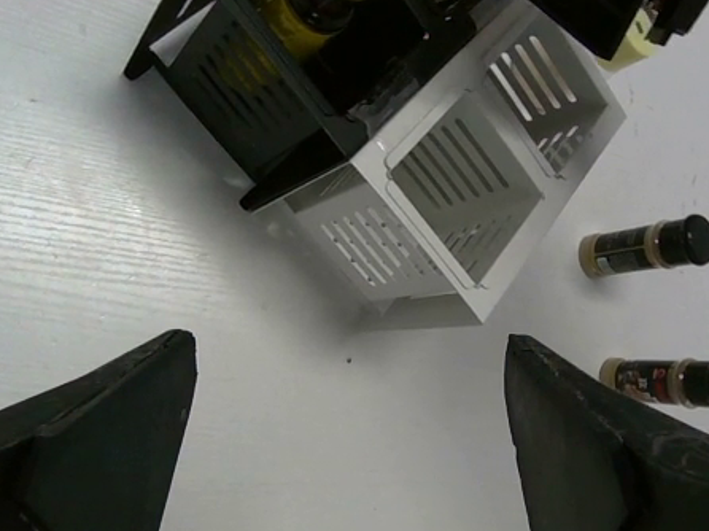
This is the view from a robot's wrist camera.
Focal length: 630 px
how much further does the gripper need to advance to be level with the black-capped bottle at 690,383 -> Something like 6.3 inches.
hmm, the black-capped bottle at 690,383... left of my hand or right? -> It's right for the black-capped bottle at 690,383.
